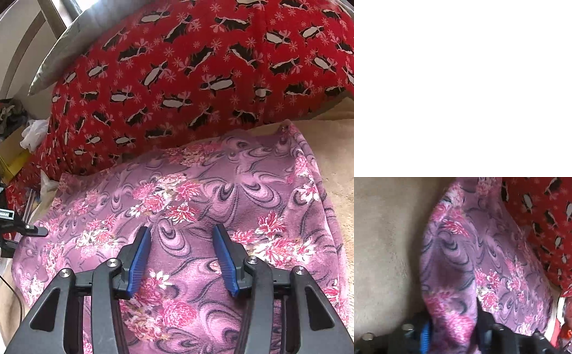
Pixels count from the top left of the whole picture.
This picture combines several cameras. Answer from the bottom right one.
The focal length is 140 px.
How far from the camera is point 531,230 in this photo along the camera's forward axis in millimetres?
263

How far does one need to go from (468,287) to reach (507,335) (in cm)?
4.0

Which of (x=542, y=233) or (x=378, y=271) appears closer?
(x=378, y=271)

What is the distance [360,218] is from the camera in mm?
101

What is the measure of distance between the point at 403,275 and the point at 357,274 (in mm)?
48

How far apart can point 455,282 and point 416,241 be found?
7.5 centimetres

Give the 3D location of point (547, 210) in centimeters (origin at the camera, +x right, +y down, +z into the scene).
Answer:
(15.4, -9.9, 19.8)

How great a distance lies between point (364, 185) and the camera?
10.0 centimetres

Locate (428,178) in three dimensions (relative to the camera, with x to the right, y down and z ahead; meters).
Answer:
(-0.044, -0.117, 0.151)

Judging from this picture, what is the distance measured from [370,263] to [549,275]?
0.49 m

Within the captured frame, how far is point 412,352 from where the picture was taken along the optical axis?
6.3 centimetres

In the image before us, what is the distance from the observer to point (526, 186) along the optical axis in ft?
0.58

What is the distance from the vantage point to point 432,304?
8.9cm

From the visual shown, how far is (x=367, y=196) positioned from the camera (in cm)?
10.5

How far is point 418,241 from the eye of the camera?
0.463 ft

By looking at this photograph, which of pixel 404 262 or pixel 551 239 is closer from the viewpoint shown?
pixel 404 262

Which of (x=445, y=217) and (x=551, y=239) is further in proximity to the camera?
(x=551, y=239)
